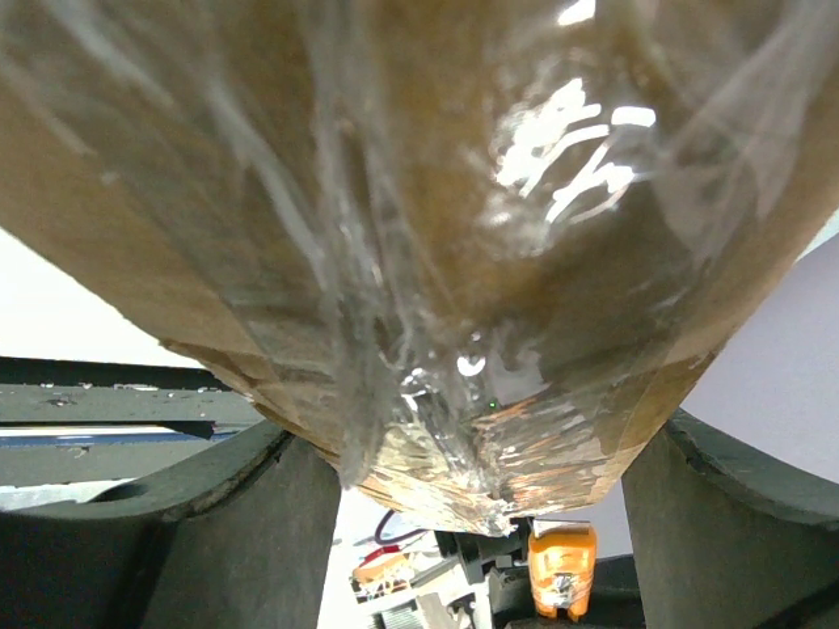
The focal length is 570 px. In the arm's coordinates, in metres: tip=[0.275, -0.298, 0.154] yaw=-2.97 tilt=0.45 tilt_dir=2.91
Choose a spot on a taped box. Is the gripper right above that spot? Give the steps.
Taped box: pixel (452, 210)
Where the gripper would land: (331, 59)
Gap right in the image ≈ -0.011 m, after correcting for the viewing angle (in raw pixels, the point is right of the landing spot)
Gap up in the image ≈ 0.098 m, after correcting for the viewing angle (in raw pixels, the point is below the landing spot)
Image right, in the arm's axes = (cos(yaw), sin(yaw)) = (cos(-2.97), sin(-2.97)) = (-0.985, -0.171)
Image up, in the arm's axes = (-sin(yaw), cos(yaw)) = (0.171, -0.985)
Move = gap right × image right + gap up × image up = -0.011 × (-0.985, -0.171) + 0.098 × (0.171, -0.985) = (0.028, -0.095) m
Target = tip + move = (0.275, -0.298) + (0.028, -0.095) = (0.303, -0.393) m
Length of the move = √(0.028² + (-0.095)²) = 0.099 m
Lined up (within 0.02 m)? 0.099 ≥ 0.02, so no
